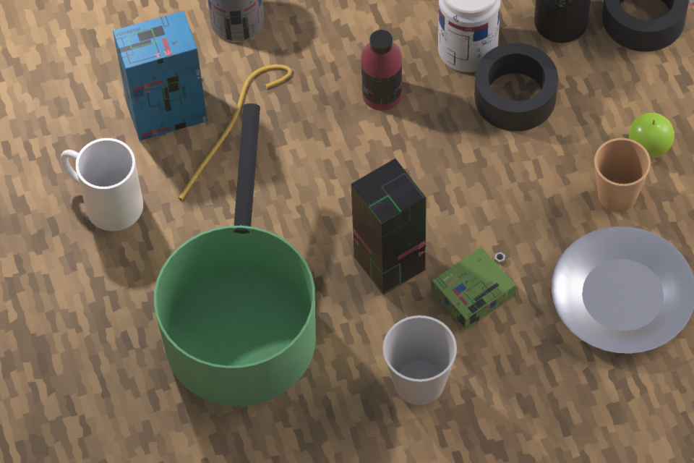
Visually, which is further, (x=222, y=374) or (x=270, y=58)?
(x=270, y=58)

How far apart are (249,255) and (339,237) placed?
134mm

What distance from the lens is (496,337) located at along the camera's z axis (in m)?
2.993

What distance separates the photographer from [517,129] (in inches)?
123.61

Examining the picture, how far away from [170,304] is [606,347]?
0.556 meters

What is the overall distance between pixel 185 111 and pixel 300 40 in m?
0.209

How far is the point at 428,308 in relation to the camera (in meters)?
3.016

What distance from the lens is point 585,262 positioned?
3.033m

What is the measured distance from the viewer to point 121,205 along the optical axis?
3033 millimetres

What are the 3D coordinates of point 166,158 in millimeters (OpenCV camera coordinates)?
(-241, -98, 3137)

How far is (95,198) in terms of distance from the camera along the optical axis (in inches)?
118.71

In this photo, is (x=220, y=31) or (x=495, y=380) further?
(x=220, y=31)

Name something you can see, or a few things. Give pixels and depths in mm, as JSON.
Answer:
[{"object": "pot", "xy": [237, 302], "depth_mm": 3022}, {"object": "box", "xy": [389, 226], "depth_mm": 2882}]

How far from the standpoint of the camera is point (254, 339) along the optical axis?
2995 millimetres

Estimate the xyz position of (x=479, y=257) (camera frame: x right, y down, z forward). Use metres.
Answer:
(0.171, 0.033, 3.017)

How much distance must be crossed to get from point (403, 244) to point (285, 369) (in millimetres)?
218

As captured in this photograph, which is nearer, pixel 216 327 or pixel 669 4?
pixel 216 327

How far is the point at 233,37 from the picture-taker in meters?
3.212
